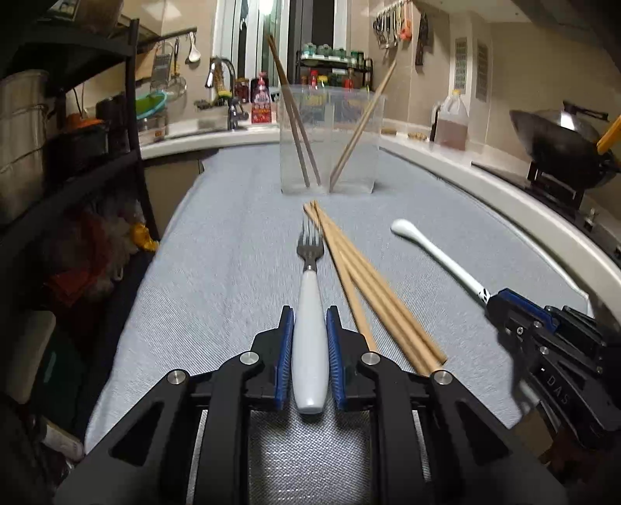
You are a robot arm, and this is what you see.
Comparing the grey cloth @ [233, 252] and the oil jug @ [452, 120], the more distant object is the oil jug.
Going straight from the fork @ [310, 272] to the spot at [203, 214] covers 0.177 m.
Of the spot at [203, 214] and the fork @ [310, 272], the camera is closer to the fork @ [310, 272].
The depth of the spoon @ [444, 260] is 0.198 m.
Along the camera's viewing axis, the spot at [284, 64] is 1.041 m out.
